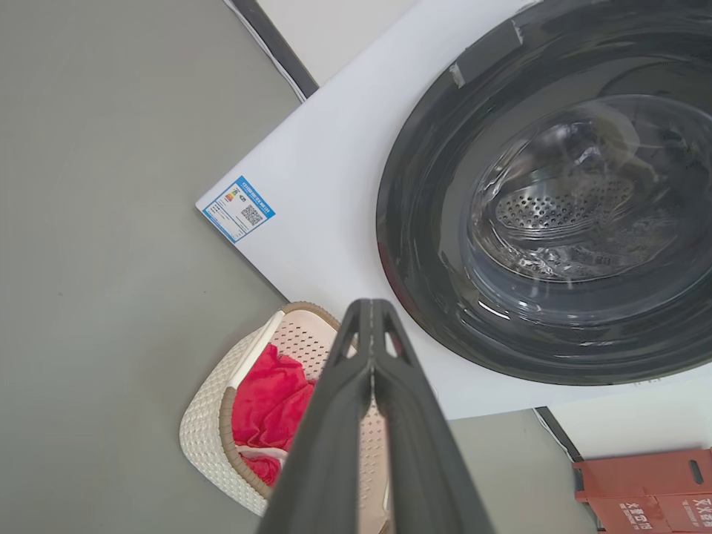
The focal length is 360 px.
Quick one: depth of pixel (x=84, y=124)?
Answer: 57.4 cm
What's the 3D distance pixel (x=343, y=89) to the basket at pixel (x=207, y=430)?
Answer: 42.4 cm
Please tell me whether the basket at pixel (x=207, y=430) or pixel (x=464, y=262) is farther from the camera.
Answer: pixel (x=464, y=262)
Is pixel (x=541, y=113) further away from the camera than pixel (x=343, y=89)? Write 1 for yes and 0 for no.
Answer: 0
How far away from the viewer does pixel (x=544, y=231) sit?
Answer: 49.5 cm
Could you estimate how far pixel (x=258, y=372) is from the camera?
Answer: 57.7 cm
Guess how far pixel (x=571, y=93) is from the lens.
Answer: 35.1 cm
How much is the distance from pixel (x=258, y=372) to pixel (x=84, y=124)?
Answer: 46.5 cm
